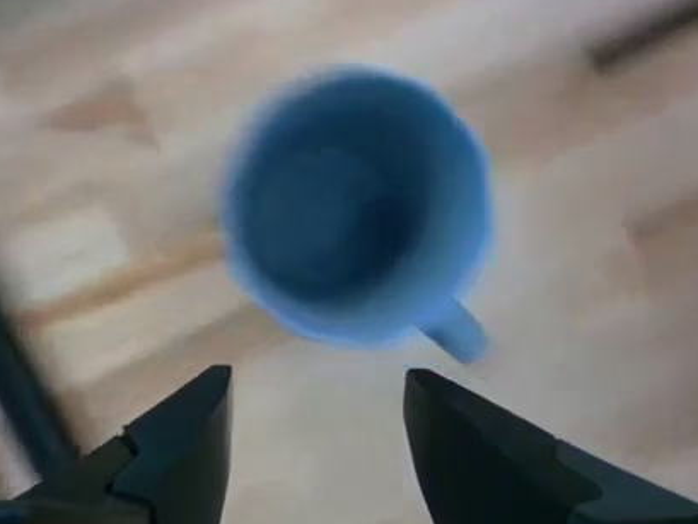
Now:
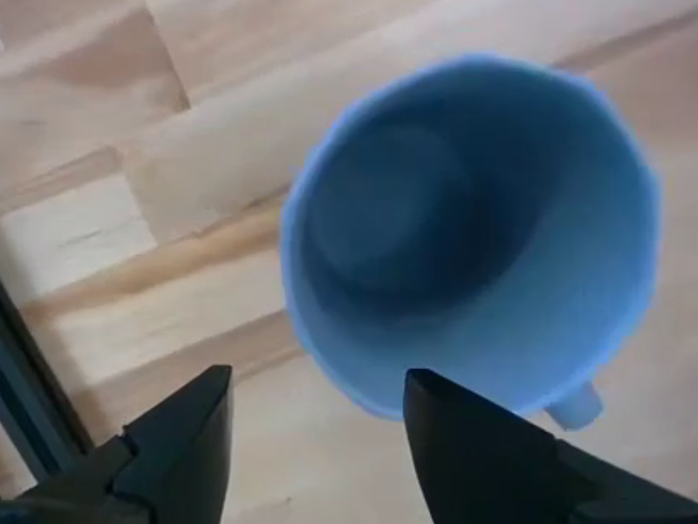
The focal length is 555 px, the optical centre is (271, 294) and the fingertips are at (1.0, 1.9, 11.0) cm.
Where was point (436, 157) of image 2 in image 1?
[350, 169]
